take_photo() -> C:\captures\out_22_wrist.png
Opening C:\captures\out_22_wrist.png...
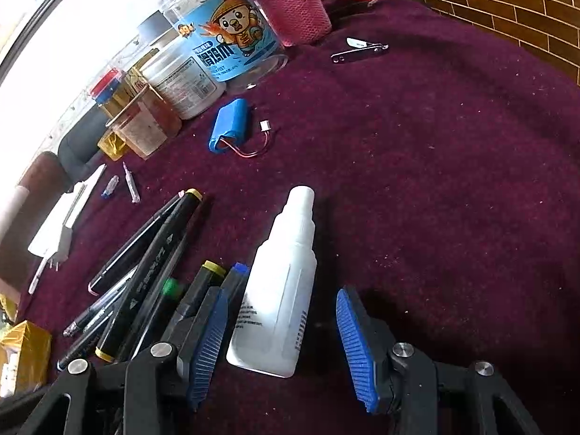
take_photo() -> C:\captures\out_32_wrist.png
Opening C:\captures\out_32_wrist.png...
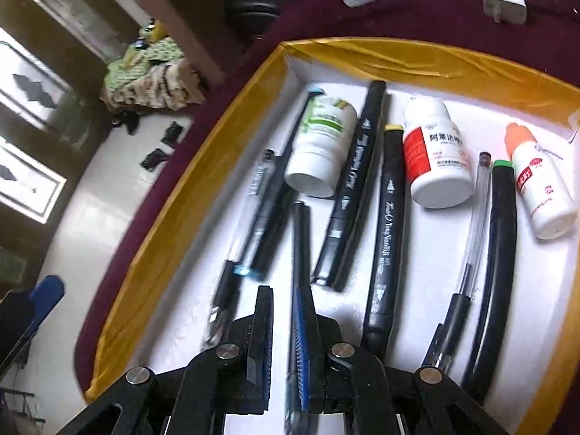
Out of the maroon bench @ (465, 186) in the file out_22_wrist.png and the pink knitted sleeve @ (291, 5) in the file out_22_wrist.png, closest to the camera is the maroon bench.
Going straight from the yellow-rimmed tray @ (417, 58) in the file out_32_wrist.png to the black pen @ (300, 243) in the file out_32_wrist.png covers 134 millimeters.
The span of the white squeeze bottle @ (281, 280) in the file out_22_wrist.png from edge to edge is 29 millimeters.
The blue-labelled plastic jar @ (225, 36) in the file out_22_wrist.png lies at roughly 275 millimeters from the camera.
